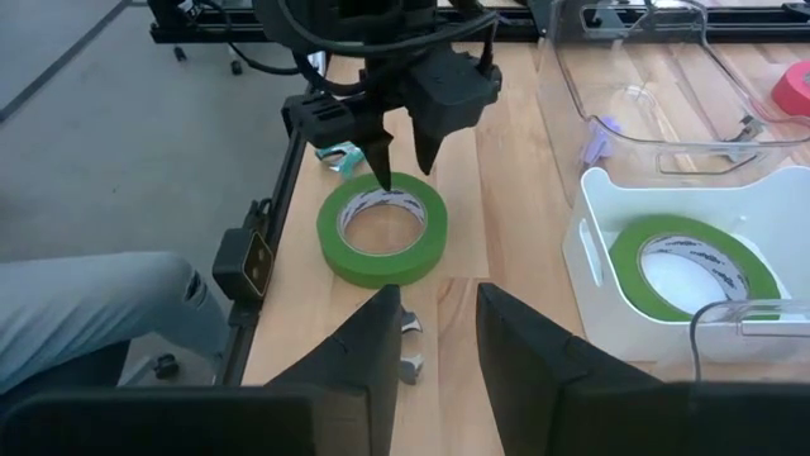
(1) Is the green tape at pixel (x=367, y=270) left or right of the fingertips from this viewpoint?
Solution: left
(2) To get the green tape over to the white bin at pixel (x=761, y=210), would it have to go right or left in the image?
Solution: right
